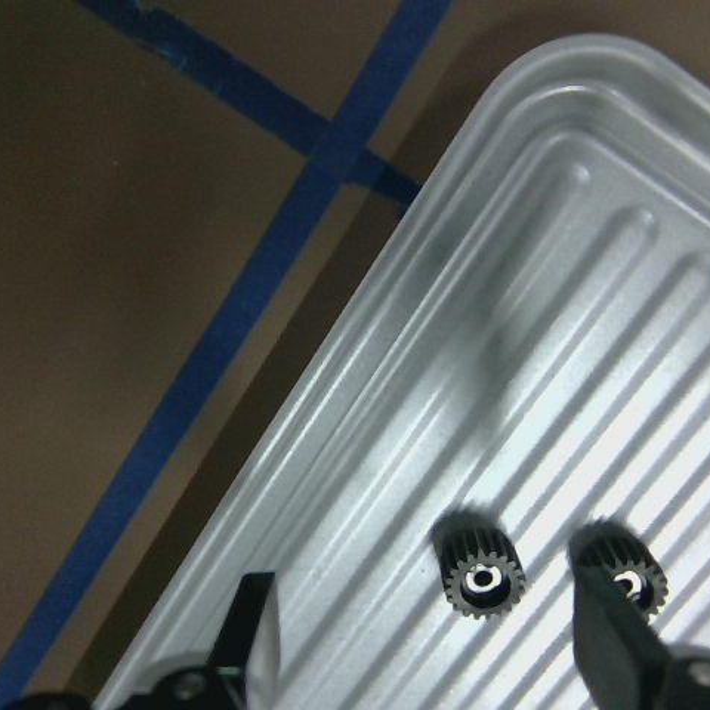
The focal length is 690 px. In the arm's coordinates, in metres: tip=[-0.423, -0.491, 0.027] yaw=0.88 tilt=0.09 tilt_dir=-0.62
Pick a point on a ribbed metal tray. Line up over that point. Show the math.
Ribbed metal tray: at (385, 385)
Going straight down, the gripper lands at: (415, 542)
Gap right in the image ~ -0.008 m
Gap up in the image ~ 0.045 m
Image right, in the arm's axes = (cos(yaw), sin(yaw)) = (cos(0.88), sin(0.88)) = (0.637, 0.771)
Image up, in the arm's axes = (-sin(yaw), cos(yaw)) = (-0.771, 0.637)
Move = gap right * image right + gap up * image up = -0.008 * (0.637, 0.771) + 0.045 * (-0.771, 0.637) = (-0.040, 0.022) m
Goal = tip + move = (-0.423, -0.491) + (-0.040, 0.022) = (-0.463, -0.469) m
Length of the move = sqrt((-0.040)**2 + 0.022**2) = 0.046 m
Already lined up (within 0.02 m)? 0.046 >= 0.02, so no
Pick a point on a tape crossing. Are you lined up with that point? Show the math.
Tape crossing: at (342, 147)
Going straight down, the gripper lands at: (415, 542)
Gap right in the image ~ -0.017 m
Gap up in the image ~ 0.104 m
Image right, in the arm's axes = (cos(yaw), sin(yaw)) = (cos(0.88), sin(0.88)) = (0.637, 0.771)
Image up, in the arm's axes = (-sin(yaw), cos(yaw)) = (-0.771, 0.637)
Move = gap right * image right + gap up * image up = -0.017 * (0.637, 0.771) + 0.104 * (-0.771, 0.637) = (-0.091, 0.053) m
Goal = tip + move = (-0.423, -0.491) + (-0.091, 0.053) = (-0.514, -0.438) m
Length of the move = sqrt((-0.091)**2 + 0.053**2) = 0.105 m
Lined up (within 0.02 m)? 0.105 >= 0.02, so no
